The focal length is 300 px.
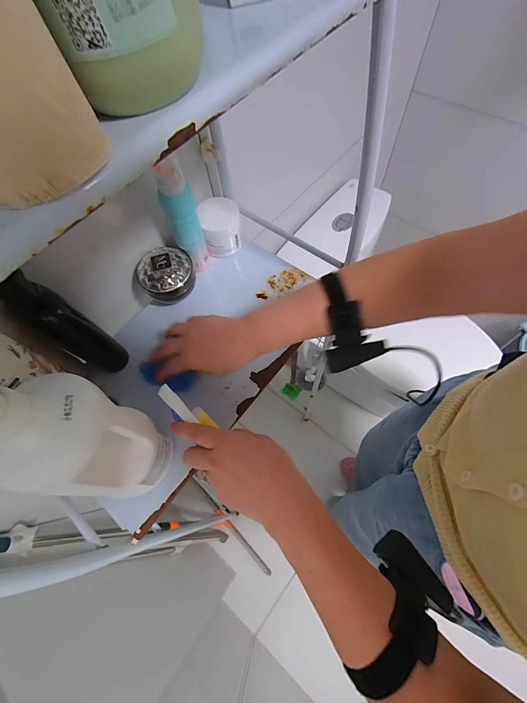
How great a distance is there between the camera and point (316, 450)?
122.6 cm

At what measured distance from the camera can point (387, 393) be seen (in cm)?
93.0

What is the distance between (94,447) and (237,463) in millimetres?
126

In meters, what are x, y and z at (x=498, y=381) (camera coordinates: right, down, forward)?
(0.207, 0.027, 0.263)

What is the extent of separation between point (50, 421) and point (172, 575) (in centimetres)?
97.9

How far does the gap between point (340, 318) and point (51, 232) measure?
0.263 m

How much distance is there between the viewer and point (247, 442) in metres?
0.305

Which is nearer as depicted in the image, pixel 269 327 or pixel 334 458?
pixel 269 327

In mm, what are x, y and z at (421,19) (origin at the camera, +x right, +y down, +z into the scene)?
(504, -1058, 956)

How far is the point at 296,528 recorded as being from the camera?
0.840 feet

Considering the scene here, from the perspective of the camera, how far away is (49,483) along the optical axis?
0.748ft

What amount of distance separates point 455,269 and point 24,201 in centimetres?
31.6

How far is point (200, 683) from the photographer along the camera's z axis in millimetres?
705

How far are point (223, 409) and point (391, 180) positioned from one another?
1.116 meters

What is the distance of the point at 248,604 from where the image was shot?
3.457 ft

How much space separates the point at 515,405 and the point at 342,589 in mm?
199

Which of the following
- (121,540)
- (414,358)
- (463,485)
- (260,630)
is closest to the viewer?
(463,485)

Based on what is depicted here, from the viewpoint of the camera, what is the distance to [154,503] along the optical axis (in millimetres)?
359

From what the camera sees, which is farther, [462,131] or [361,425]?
[361,425]

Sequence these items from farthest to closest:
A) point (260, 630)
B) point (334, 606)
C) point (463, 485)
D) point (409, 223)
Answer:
point (409, 223)
point (260, 630)
point (463, 485)
point (334, 606)

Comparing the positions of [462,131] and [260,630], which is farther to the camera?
[260,630]

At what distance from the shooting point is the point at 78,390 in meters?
0.248

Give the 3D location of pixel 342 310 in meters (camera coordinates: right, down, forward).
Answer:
(0.084, -0.044, 0.319)
